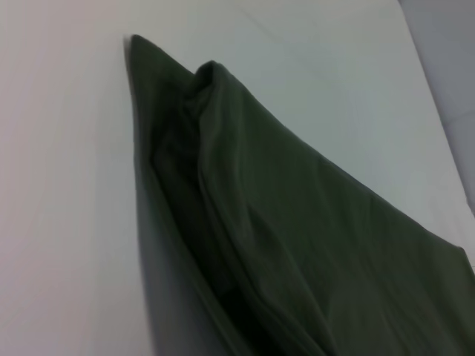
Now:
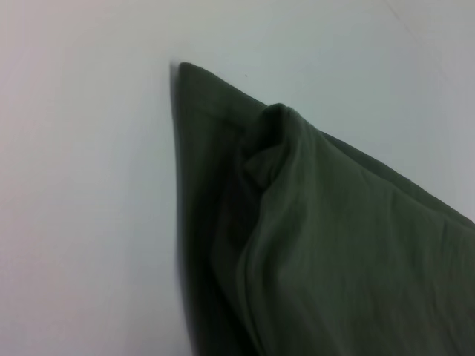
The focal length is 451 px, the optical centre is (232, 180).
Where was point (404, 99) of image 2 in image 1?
[330, 144]
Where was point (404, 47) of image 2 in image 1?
[324, 98]
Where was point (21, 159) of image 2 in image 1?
out of view
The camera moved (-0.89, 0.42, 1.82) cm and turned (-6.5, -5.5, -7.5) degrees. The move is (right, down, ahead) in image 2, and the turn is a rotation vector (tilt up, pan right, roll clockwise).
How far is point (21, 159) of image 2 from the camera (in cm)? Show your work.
Same point in image 1: out of view, so can't triangulate
Depth by eye ≈ 14.6 cm
